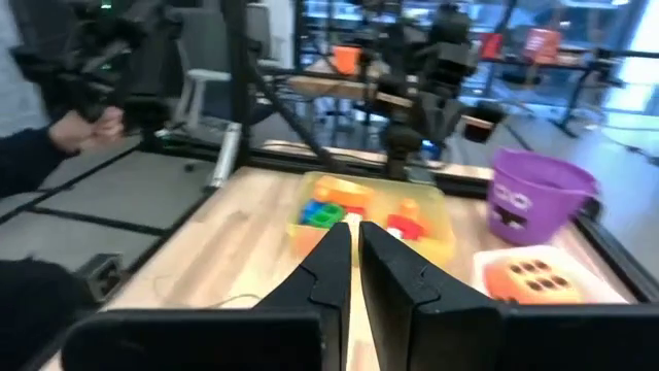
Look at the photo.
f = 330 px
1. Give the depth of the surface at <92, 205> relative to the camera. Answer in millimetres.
2097 millimetres
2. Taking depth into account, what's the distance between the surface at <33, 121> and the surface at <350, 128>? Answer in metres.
2.34 metres
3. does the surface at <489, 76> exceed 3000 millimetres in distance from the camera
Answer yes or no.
yes
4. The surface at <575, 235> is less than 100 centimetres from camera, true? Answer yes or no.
yes
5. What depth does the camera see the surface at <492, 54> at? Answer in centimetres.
421 centimetres
